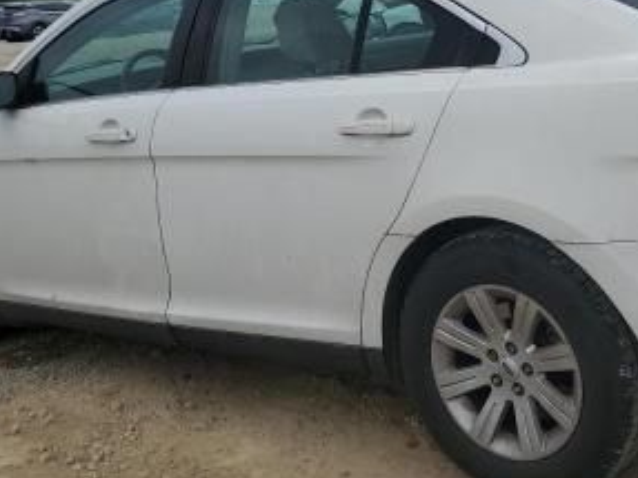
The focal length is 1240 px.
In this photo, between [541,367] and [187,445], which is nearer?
[541,367]

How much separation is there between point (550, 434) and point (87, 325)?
192cm

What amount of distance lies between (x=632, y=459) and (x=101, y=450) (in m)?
1.78

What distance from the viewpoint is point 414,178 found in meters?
3.23

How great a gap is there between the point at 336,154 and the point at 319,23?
18.6 inches

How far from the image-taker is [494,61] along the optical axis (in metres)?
3.15

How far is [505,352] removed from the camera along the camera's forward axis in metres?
3.17

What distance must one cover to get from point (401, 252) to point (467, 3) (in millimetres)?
687

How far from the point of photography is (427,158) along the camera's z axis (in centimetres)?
319

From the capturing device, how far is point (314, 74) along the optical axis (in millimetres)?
3614

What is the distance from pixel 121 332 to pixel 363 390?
33.5 inches

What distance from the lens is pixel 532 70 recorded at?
304 centimetres

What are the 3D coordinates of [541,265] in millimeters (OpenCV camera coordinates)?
(542, 66, 2998)

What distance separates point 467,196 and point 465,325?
1.22 ft

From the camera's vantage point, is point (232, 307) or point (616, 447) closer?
point (616, 447)

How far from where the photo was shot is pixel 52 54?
4.57 m

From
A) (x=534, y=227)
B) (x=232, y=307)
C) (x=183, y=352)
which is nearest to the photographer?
(x=534, y=227)

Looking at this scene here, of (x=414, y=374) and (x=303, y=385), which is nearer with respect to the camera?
(x=414, y=374)

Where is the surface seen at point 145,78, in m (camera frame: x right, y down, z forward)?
(-0.57, -0.53, 4.18)

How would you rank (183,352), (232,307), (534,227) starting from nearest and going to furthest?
1. (534,227)
2. (232,307)
3. (183,352)

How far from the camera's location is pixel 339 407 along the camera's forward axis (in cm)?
412

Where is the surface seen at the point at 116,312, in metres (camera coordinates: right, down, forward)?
(-0.68, 0.24, 4.28)

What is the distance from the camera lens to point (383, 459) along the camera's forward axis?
146 inches
